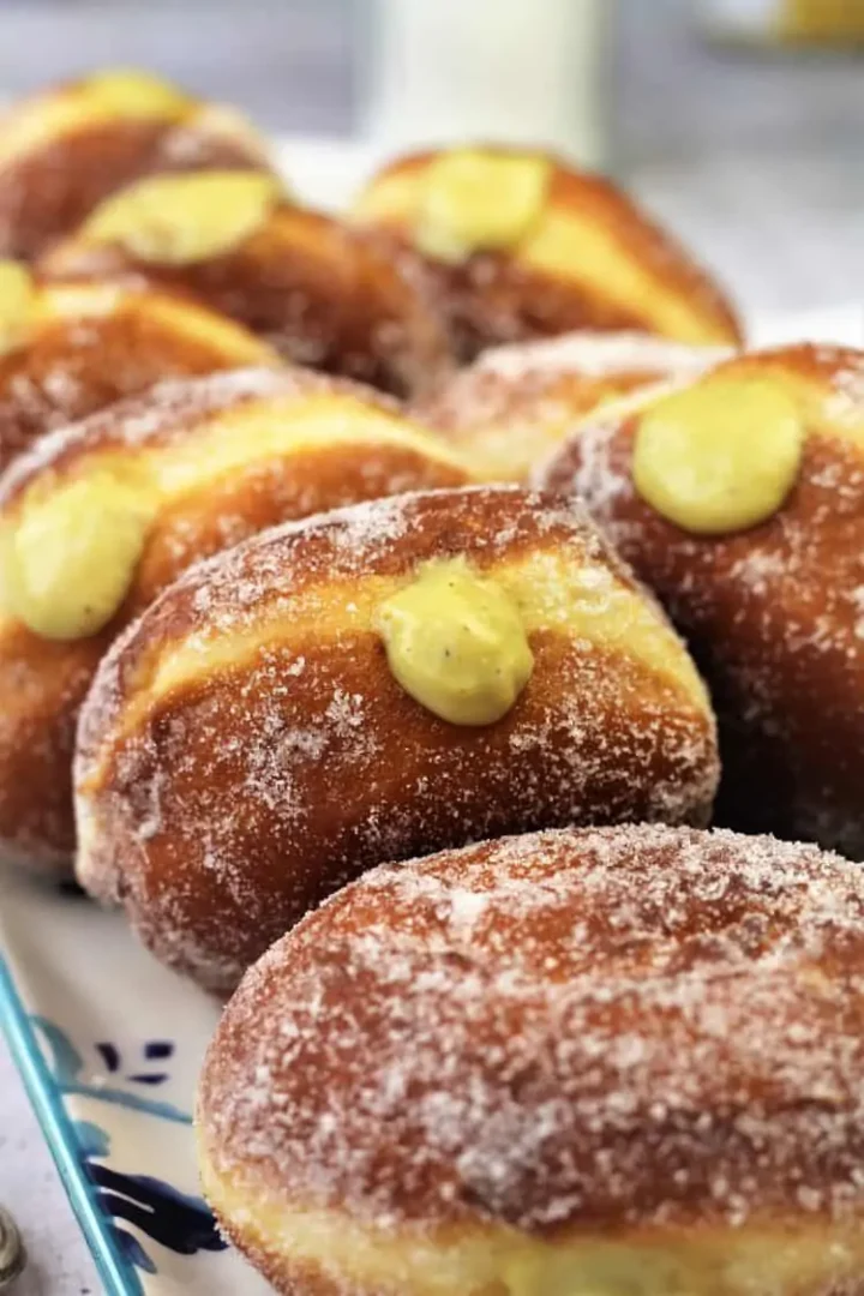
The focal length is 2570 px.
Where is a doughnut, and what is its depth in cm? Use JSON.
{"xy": [376, 714], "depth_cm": 34.1}
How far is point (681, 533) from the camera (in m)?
0.378
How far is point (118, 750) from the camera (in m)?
0.358
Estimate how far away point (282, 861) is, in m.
0.349
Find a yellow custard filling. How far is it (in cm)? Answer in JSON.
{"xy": [185, 214], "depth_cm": 50.6}
